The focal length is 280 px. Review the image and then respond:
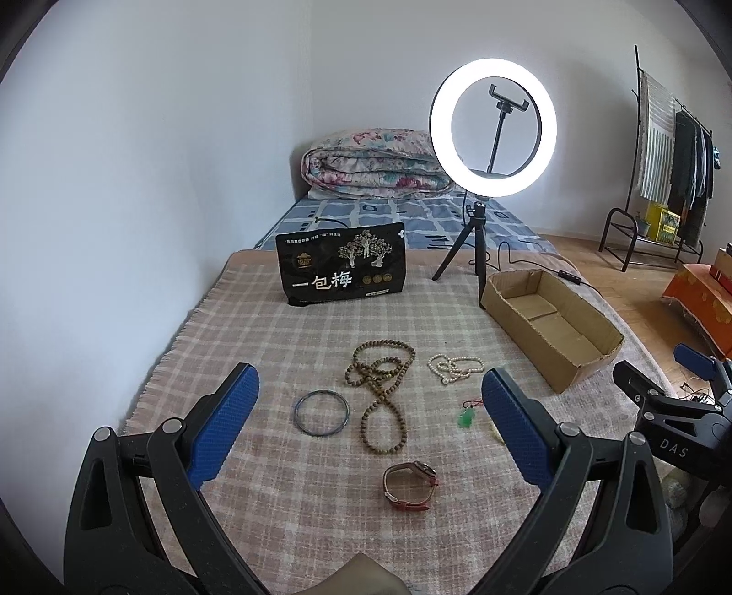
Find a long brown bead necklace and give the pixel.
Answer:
[382,389]

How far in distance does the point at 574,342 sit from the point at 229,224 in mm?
830

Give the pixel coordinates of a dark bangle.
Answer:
(321,413)

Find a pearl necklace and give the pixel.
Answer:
(455, 367)

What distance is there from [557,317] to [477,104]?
5.055 feet

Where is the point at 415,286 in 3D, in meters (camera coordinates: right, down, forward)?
(0.102, -0.005, 0.592)

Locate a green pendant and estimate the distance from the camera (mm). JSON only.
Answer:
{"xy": [465, 419], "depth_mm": 316}

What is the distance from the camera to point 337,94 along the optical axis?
4.581 ft

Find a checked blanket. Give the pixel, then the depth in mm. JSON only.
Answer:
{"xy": [298, 348], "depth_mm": 434}

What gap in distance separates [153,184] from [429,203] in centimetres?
108.8

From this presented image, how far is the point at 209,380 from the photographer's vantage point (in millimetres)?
362

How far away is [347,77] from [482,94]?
835 millimetres

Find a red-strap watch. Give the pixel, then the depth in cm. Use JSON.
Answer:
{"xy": [410, 485], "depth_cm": 25.0}

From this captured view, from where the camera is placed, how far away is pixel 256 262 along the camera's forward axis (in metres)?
0.68

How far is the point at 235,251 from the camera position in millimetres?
715

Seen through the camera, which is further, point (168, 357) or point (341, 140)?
point (341, 140)

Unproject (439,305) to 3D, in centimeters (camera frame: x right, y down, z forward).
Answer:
(13.9, 3.3, 52.9)

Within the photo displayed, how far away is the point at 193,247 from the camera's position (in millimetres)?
514

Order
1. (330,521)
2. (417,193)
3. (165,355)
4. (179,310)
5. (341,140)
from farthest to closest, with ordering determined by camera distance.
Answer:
(417,193) > (341,140) > (179,310) > (165,355) > (330,521)

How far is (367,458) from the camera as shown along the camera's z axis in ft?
0.93

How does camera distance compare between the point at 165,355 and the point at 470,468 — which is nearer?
the point at 470,468

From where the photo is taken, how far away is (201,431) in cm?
6.6

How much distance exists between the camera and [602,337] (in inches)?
14.69
